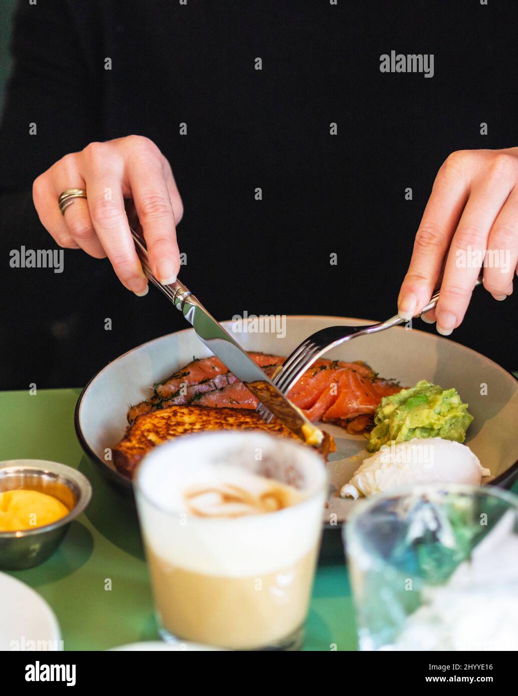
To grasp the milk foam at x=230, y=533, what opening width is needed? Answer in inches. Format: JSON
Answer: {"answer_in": 2.9}
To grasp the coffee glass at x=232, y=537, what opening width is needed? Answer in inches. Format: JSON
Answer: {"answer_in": 3.4}
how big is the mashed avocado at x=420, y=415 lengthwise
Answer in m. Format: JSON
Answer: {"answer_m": 0.055}
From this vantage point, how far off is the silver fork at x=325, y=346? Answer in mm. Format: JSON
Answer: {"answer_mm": 653}
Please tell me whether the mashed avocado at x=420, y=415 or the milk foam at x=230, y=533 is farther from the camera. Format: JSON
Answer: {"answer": "mashed avocado"}
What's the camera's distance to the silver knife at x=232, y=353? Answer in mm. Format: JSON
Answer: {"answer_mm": 609}
